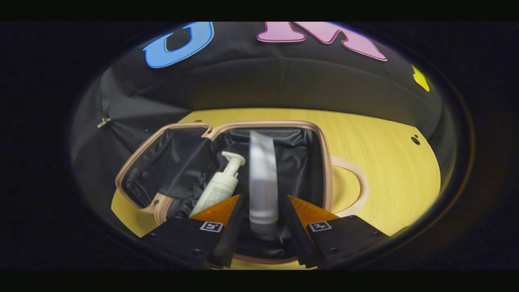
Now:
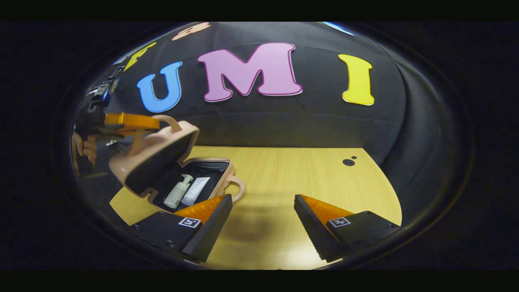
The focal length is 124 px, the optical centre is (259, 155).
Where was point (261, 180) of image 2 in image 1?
[354, 159]
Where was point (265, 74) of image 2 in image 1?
out of view
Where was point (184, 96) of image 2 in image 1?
[218, 37]
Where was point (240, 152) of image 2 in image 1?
[303, 115]
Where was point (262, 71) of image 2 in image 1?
out of view
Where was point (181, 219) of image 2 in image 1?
on the gripper
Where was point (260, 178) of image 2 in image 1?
[352, 157]
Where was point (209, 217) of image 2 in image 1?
on the gripper
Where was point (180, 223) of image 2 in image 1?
on the gripper
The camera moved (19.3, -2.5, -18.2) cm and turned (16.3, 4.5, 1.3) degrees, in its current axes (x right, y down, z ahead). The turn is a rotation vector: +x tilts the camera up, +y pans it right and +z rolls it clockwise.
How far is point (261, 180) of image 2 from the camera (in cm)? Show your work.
In image 1: (354, 159)
Lens distortion: too large to triangulate
Depth ≈ 39.8 cm
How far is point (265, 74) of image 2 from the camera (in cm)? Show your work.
In image 1: out of view, so can't triangulate
Depth ≈ 30.3 cm
